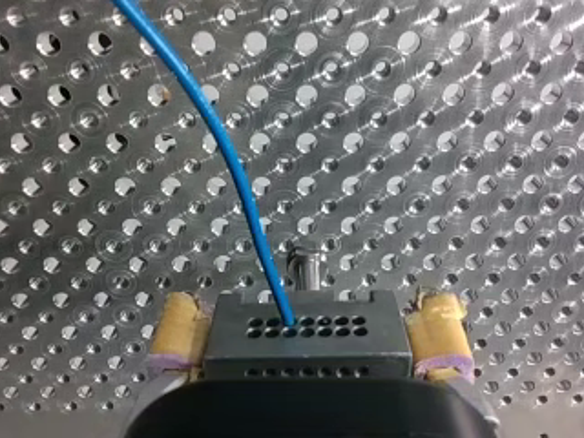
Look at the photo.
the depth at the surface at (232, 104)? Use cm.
Roughly 22.9cm.

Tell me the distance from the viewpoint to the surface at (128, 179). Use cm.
Roughly 24.5cm.

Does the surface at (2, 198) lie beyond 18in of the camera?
No.

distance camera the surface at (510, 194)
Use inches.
Roughly 9.8in.

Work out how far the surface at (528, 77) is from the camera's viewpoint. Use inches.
Roughly 8.9in.

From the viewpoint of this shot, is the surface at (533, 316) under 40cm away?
Yes.

